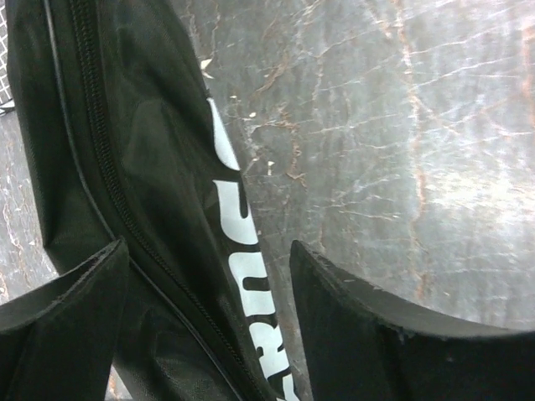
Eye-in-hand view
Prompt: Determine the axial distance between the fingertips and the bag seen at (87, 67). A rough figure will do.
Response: 4 centimetres

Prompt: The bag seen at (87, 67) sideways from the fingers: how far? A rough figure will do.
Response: Left: 4 centimetres

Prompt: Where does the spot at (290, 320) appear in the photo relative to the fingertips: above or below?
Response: Below

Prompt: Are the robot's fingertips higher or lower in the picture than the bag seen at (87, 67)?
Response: Lower

